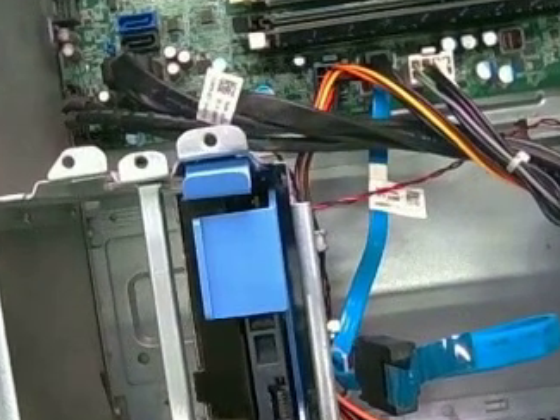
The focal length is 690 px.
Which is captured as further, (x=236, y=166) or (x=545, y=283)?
(x=545, y=283)

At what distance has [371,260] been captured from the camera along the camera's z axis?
25.8 centimetres

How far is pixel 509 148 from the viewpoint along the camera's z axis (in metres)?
0.252

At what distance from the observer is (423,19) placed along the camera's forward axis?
29.5 cm

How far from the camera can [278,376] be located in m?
0.177

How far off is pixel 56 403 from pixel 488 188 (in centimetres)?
21.4

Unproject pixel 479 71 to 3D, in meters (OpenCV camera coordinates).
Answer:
(0.086, -0.060, 0.300)

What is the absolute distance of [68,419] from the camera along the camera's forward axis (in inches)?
9.83

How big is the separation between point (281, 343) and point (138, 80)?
0.127m

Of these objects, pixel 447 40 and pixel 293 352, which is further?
pixel 447 40

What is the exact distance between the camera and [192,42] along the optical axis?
30.6 centimetres

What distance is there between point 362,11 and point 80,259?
16.6 centimetres

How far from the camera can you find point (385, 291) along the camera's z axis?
32.8cm

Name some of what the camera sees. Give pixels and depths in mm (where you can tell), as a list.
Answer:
- light-blue flat cable [455,357]
- blue-framed hard drive [233,248]: 170 mm

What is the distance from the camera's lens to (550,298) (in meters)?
0.327

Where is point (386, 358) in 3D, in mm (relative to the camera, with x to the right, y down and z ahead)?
(33, 46, 210)

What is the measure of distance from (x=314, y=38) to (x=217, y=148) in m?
0.143

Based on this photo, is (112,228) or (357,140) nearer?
(357,140)
